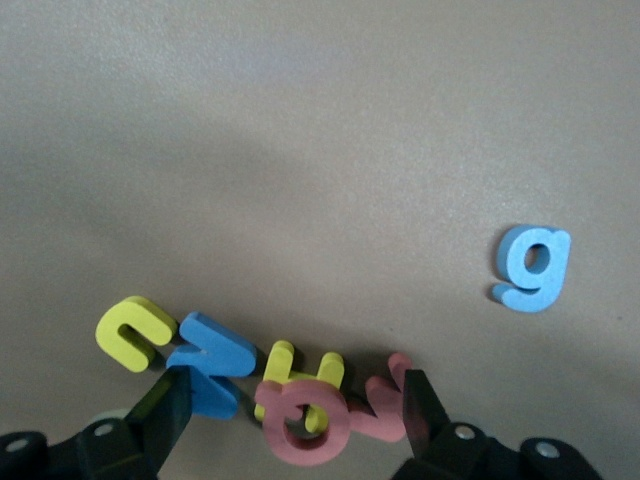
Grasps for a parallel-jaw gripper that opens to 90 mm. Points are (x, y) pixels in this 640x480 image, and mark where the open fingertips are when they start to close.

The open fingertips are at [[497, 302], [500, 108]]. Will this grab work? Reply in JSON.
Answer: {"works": false, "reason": "slips"}

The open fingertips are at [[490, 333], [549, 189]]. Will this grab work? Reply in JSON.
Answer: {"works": true}

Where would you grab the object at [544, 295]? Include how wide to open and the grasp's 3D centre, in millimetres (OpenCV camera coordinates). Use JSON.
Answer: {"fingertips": [[469, 263], [582, 268]], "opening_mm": 46, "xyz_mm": [79, 9, 150]}

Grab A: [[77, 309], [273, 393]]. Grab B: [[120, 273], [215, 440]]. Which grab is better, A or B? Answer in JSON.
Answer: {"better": "B", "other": "blocked"}

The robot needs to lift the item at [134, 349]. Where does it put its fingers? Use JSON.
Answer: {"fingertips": [[180, 284], [219, 430]]}

